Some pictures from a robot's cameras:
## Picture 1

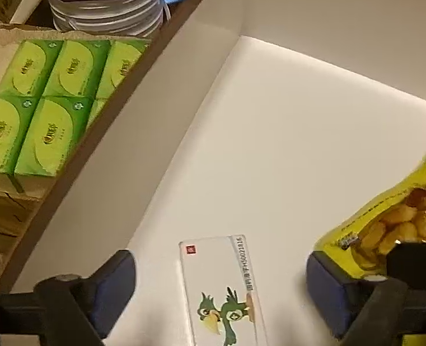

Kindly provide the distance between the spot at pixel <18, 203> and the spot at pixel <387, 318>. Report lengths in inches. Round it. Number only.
18

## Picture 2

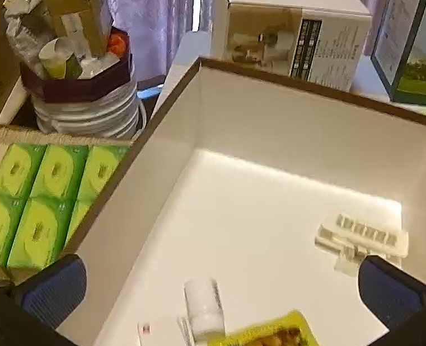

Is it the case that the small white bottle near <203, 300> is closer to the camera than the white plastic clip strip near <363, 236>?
Yes.

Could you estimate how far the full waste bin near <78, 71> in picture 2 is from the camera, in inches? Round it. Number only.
37

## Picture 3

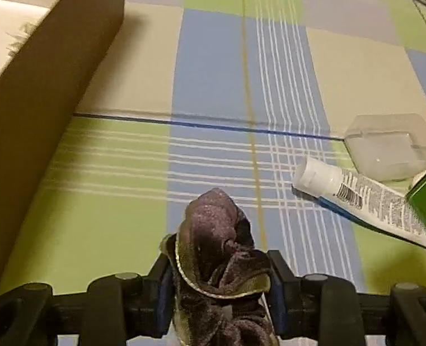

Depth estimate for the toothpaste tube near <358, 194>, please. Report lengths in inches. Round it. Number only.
12

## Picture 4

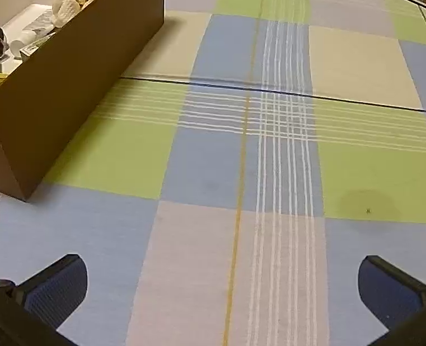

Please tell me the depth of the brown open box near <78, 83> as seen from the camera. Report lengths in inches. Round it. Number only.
15

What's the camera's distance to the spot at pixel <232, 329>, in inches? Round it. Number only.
11

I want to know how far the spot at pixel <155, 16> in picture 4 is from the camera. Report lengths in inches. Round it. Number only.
21

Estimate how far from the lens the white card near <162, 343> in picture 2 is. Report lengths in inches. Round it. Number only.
11

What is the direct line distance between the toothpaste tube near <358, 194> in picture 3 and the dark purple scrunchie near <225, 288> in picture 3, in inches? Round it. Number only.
8

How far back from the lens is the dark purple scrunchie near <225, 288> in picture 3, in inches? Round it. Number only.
5

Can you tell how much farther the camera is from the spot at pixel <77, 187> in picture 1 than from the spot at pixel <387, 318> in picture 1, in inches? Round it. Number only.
3

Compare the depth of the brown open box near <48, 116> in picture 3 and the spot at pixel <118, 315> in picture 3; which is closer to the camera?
spot at pixel <118, 315> in picture 3

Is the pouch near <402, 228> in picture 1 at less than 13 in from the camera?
Yes.

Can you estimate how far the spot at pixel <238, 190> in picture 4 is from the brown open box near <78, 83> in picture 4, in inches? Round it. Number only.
7

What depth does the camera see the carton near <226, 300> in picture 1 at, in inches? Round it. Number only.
9

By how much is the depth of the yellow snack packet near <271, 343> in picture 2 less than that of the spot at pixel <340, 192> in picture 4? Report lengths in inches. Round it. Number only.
3

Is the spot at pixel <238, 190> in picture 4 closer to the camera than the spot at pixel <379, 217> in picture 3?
No.

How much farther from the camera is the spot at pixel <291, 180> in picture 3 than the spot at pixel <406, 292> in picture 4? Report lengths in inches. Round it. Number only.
9

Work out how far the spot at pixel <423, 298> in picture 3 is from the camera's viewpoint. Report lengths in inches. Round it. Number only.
3

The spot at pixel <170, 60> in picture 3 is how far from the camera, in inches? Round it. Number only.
15

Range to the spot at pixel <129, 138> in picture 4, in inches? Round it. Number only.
16

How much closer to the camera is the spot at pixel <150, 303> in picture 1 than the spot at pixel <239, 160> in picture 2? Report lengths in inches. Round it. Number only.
8

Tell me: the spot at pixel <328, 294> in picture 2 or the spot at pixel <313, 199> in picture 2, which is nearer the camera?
spot at pixel <328, 294> in picture 2

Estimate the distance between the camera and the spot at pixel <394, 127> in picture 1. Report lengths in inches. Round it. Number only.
13

